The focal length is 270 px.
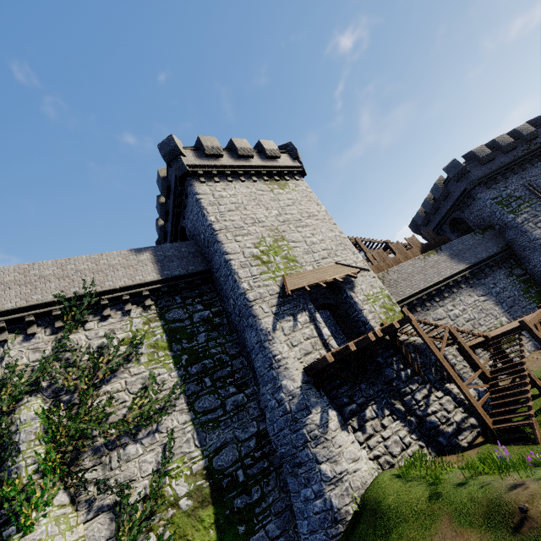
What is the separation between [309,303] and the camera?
49.3ft

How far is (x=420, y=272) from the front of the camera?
2191cm

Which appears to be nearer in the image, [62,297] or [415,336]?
[62,297]

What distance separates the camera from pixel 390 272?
21.6m

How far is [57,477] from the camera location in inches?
383

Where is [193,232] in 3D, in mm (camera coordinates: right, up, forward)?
(-5285, 2599, 18688)

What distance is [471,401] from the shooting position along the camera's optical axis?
40.8 feet

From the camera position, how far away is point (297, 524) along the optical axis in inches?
460

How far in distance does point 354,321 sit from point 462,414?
6666 millimetres

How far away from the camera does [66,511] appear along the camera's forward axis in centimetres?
943

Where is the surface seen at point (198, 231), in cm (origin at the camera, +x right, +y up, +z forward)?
(-477, 260, 1786)

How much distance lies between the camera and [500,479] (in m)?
7.43

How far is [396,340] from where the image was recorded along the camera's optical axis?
1492 centimetres

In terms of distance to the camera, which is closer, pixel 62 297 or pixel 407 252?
pixel 62 297

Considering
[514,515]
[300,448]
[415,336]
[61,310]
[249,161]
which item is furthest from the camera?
[249,161]

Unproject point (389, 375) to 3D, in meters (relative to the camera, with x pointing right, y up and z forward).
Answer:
(6.25, -5.54, 14.23)

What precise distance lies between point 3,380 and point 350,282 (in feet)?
57.8

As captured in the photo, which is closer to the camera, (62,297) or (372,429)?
(372,429)

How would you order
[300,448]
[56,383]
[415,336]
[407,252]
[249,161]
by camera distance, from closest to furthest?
[300,448] → [56,383] → [415,336] → [249,161] → [407,252]

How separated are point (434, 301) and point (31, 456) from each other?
2472cm

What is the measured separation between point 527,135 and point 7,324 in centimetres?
4178

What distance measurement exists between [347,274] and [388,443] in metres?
8.66

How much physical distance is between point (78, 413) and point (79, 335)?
3646mm
